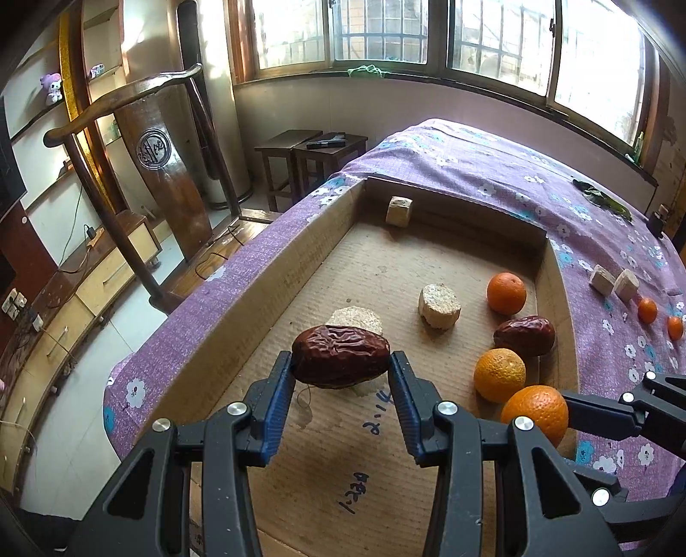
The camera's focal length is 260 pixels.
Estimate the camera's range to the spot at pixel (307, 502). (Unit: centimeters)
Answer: 10.1 centimeters
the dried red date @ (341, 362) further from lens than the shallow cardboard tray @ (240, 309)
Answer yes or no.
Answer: no
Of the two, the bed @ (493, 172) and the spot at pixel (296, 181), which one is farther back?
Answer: the spot at pixel (296, 181)
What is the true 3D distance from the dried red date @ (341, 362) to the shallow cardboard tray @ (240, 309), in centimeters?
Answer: 7.8 centimeters
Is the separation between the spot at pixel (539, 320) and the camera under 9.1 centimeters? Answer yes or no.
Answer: no
